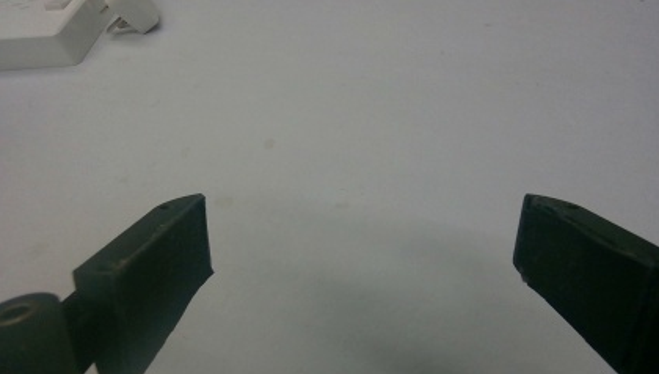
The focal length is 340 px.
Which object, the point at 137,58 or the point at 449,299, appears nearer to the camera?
the point at 449,299

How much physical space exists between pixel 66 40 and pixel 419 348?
309 mm

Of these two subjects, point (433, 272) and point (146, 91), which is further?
point (146, 91)

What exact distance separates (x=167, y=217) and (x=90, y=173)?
14.7 centimetres

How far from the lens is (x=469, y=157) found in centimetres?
17.7

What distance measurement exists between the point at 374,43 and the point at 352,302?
0.192 meters

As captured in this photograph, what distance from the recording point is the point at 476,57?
0.232 meters

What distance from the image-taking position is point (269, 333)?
0.130 meters

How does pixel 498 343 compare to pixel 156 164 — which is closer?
pixel 498 343

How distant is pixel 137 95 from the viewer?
0.231 meters

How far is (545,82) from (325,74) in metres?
0.139

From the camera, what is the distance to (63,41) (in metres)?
0.247

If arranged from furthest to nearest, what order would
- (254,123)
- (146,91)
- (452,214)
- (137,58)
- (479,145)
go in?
(137,58) → (146,91) → (254,123) → (479,145) → (452,214)

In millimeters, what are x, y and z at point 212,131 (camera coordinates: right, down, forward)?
(-69, -33, 203)

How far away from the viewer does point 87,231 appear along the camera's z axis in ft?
0.536

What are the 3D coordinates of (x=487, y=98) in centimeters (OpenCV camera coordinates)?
(9.5, -5.4, 20.5)

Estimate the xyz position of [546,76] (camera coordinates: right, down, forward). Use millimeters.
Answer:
(138, -70, 215)

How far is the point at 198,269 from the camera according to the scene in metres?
0.086

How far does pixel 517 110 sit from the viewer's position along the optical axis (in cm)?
19.7

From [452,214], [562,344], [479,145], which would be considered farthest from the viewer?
[479,145]

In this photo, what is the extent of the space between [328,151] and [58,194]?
145mm

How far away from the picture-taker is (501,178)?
168mm

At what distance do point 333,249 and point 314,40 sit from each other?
0.177m
